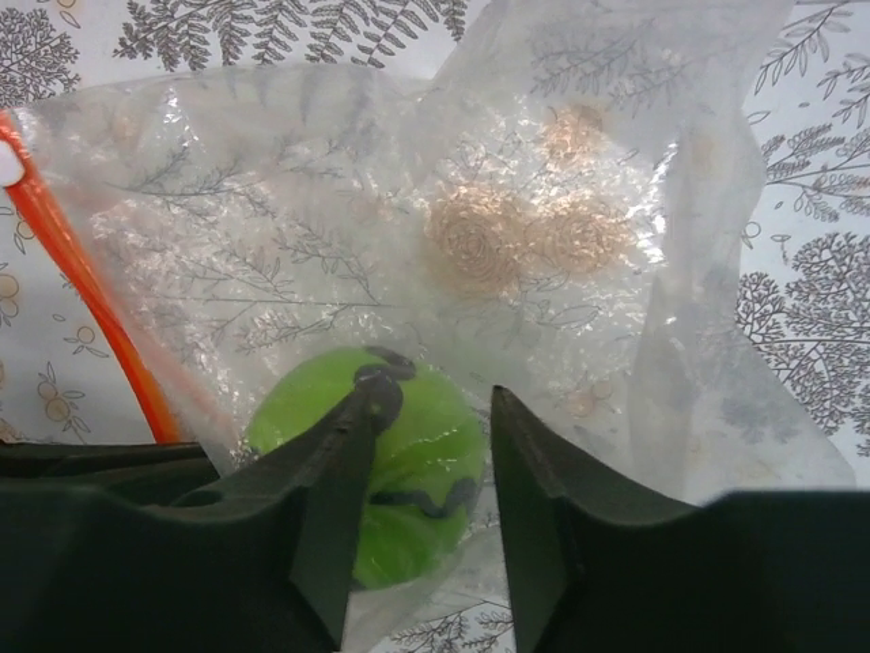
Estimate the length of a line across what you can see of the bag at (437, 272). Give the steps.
Physical span ≈ 20.9 cm
Endpoints: (395, 78), (502, 565)
Span in the image = √((502 - 395)² + (565 - 78)²) = 499 px
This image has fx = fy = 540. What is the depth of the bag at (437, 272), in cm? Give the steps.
Distance = focal length × physical span / span in the image = 540 × 20.9 / 499 = 22.6 cm
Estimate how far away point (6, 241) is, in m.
0.24
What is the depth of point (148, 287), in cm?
23.2
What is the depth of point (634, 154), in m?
0.20
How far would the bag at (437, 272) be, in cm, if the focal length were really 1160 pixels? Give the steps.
Distance = focal length × physical span / span in the image = 1160 × 20.9 / 499 = 48.6 cm
